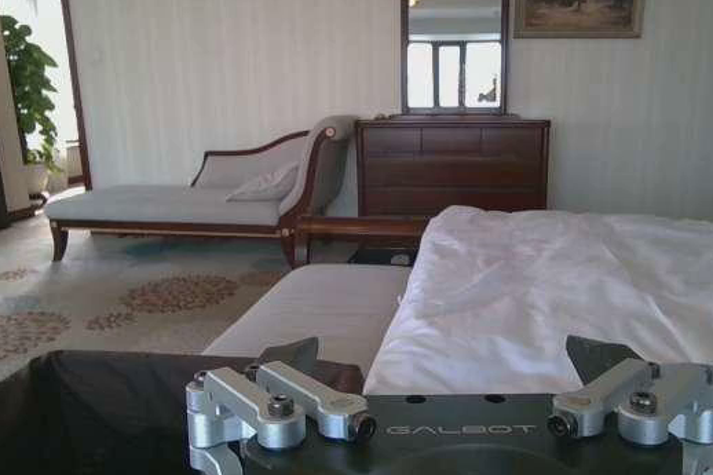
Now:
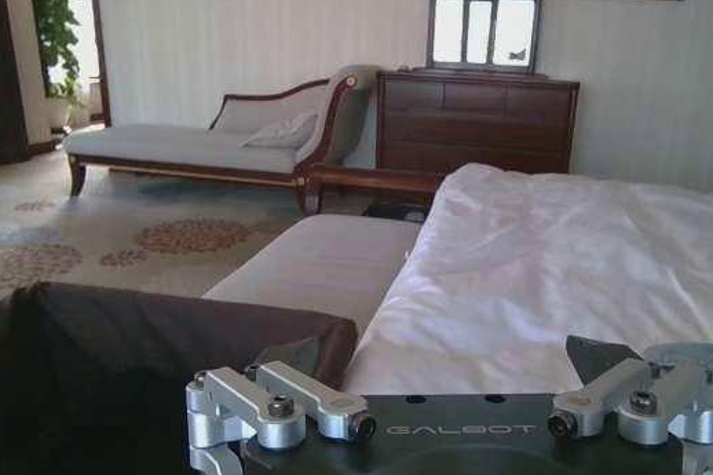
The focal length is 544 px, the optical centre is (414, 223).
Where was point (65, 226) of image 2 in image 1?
[49, 292]
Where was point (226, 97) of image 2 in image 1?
[206, 153]
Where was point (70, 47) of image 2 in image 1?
[48, 113]
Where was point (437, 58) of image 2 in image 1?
[411, 104]
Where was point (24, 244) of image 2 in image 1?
[7, 313]
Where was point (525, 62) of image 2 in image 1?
[496, 103]
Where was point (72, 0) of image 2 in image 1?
[48, 68]
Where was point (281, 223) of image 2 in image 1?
[269, 275]
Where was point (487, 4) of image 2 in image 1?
[456, 49]
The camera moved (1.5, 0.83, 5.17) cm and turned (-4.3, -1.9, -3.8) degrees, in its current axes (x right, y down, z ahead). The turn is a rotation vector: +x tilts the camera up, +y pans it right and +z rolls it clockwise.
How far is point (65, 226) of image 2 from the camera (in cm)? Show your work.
Match in image 1: (49, 292)
Lens distortion: small
Without the rotation = (49, 292) rotated by (4.3, 1.9, 3.8) degrees = (74, 227)
Shift in x = 74 - 65 = 9 px, too small to triangulate
Depth ≈ 283.6 cm
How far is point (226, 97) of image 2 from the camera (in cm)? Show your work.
Match in image 1: (206, 153)
Lens distortion: small
Without the rotation = (206, 153) rotated by (4.3, 1.9, 3.8) degrees = (230, 99)
Shift in x = 230 - 226 = 4 px, too small to triangulate
Depth ≈ 375.8 cm
